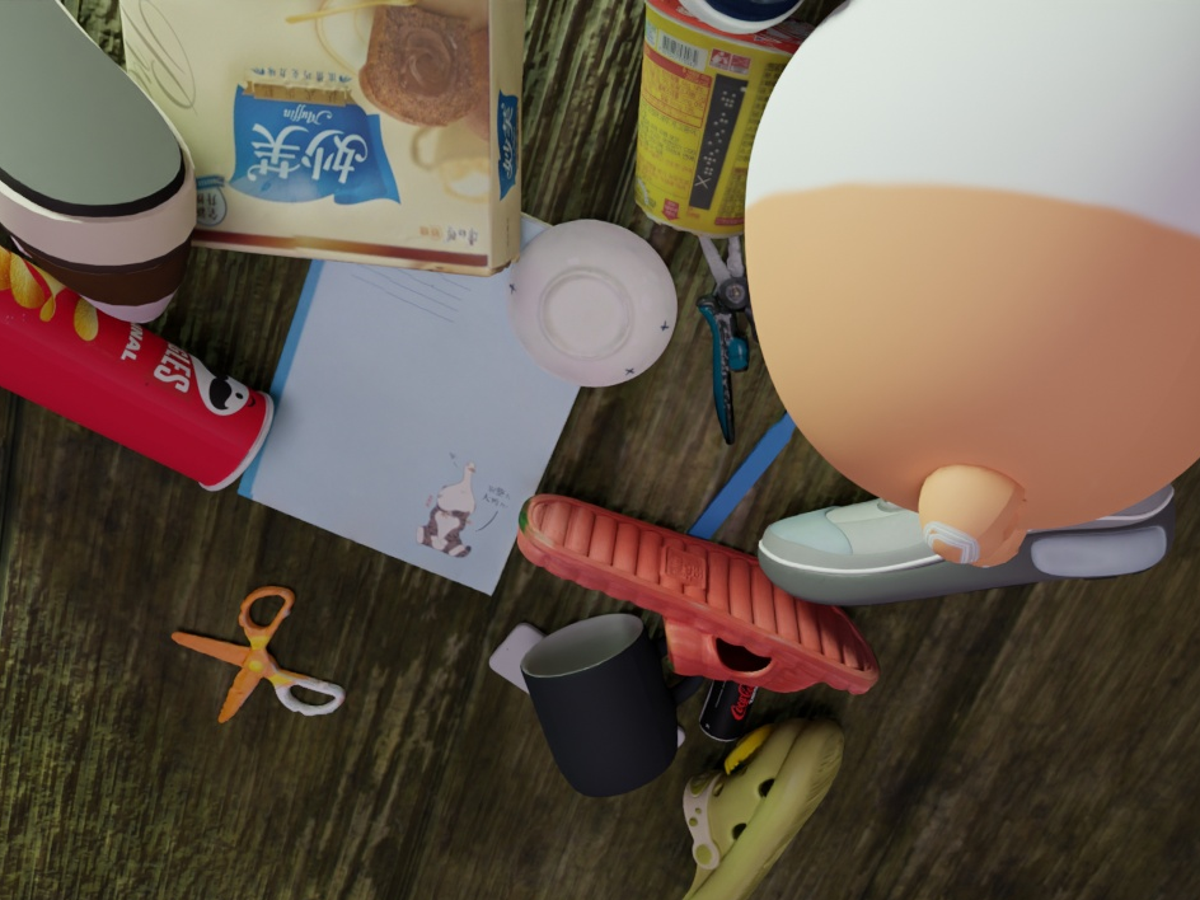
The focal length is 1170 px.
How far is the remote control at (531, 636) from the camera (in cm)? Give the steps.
Edges: (511, 630), (678, 747)
Real span across the line of sight ≈ 14.5 cm
Apparent span = √((678 - 511)² + (747 - 630)²) = 204 px
Depth = focal length × real span / apparent span = 1170 × 14.5 / 204 = 83.2 cm
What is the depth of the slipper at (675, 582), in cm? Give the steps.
Edges: (518, 548), (876, 662)
Real span across the line of sight ≈ 24.0 cm
Apparent span = √((876 - 518)² + (662 - 548)²) = 376 px
Depth = focal length × real span / apparent span = 1170 × 24.0 / 376 = 74.7 cm
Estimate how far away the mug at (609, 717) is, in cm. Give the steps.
Edges: (573, 623), (636, 789)
Real span across the line of sight ≈ 12.0 cm
Apparent span = √((636 - 573)² + (789 - 623)²) = 178 px
Depth = focal length × real span / apparent span = 1170 × 12.0 / 178 = 78.9 cm
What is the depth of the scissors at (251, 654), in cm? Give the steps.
Edges: (257, 588), (324, 715)
Real span across the line of sight ≈ 10.1 cm
Apparent span = √((324 - 257)² + (715 - 588)²) = 144 px
Depth = focal length × real span / apparent span = 1170 × 10.1 / 144 = 82.1 cm
